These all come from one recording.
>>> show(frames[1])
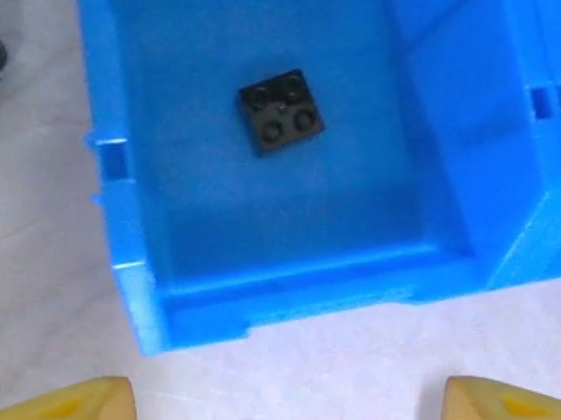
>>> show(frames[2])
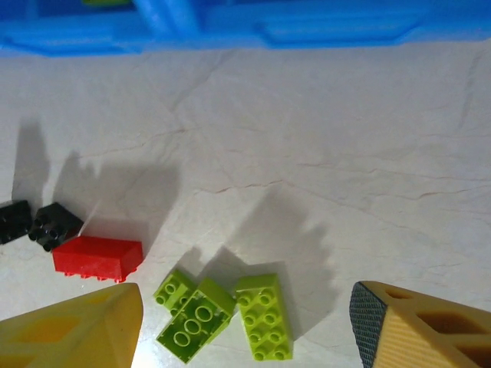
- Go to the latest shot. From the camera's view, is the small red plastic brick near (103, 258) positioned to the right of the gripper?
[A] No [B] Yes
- A
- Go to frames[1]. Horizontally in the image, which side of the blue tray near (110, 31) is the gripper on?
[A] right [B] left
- A
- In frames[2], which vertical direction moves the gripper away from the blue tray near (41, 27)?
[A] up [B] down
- B
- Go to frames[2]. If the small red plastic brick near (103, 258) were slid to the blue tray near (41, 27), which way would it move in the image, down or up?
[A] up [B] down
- A
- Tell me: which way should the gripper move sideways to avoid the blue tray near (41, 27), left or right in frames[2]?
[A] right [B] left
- A
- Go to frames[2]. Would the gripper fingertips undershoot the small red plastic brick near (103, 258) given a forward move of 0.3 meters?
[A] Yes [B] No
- B
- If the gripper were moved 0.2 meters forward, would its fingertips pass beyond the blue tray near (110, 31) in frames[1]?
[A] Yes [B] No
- A
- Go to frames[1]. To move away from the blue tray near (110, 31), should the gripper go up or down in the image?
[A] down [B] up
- A
